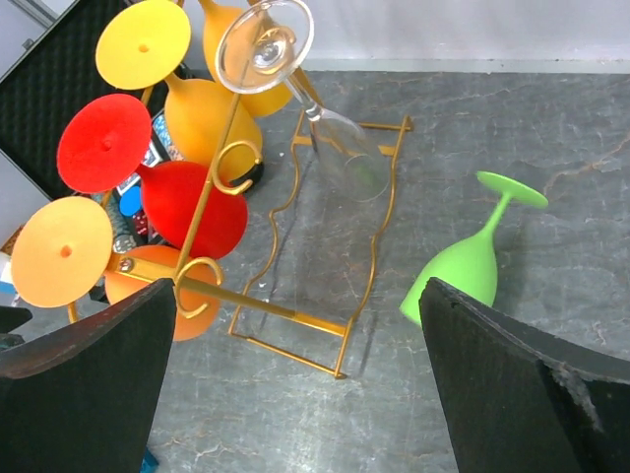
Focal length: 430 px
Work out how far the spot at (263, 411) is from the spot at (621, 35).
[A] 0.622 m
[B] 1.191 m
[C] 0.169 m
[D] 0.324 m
[A] 0.622 m
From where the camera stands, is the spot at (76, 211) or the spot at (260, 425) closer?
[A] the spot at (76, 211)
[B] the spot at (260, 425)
[A] the spot at (76, 211)
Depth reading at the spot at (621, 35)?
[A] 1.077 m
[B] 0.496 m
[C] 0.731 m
[B] 0.496 m
